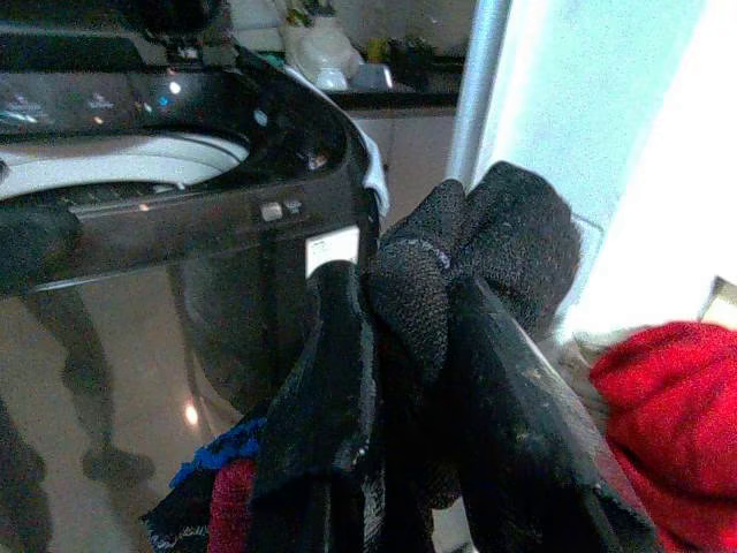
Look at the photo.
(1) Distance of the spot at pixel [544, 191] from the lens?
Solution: 12 centimetres
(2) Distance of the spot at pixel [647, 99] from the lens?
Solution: 27 centimetres
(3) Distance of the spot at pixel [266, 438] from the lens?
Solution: 7 centimetres
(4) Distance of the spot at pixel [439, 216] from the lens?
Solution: 10 centimetres
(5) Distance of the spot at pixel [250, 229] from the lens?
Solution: 39 centimetres
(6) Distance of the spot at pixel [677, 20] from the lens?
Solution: 25 centimetres
